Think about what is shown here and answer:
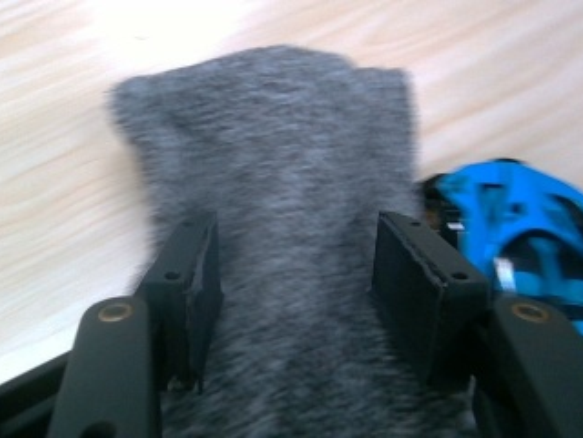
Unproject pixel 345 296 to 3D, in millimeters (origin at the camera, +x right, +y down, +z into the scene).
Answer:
(13, 19, 96)

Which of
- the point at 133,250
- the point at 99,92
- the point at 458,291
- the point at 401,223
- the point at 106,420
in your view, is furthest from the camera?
the point at 99,92

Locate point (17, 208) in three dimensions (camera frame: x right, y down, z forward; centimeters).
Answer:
(-9.3, -0.3, 12.6)

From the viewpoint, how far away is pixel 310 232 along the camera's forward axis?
0.099 metres

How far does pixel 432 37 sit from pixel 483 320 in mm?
160

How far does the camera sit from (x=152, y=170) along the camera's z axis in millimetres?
101

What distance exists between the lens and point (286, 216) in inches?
3.91

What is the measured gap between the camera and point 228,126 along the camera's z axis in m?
0.109

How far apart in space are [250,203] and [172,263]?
32mm

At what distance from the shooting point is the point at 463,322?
0.232 ft

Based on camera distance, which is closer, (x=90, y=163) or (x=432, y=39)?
(x=90, y=163)

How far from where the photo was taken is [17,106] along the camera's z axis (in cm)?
14.0

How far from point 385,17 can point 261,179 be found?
0.132 metres

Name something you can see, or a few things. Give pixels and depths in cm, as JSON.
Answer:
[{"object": "fuzzy grey knit sock", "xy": [283, 219], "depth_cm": 9.9}]

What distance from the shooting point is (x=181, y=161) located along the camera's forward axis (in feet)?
0.339

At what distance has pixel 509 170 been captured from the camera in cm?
14.2

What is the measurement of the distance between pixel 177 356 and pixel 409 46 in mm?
171

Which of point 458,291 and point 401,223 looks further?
point 401,223
